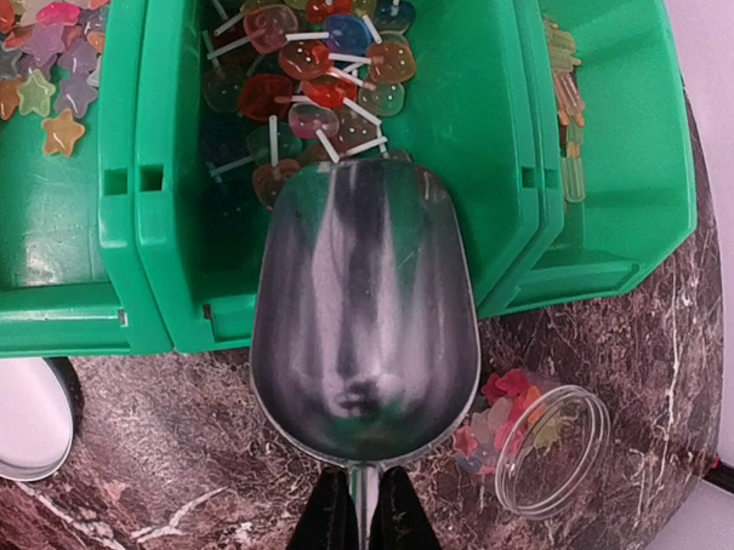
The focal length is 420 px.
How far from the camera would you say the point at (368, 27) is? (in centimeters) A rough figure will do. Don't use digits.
Sixteen centimetres.
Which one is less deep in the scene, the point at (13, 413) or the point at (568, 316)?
The point at (13, 413).
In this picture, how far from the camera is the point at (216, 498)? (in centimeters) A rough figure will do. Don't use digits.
Twenty centimetres.
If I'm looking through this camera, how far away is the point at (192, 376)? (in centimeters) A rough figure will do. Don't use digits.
Nineteen centimetres.
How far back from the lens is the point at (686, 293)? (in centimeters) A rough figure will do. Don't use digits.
Thirty-four centimetres.
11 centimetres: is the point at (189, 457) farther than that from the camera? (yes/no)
Yes.
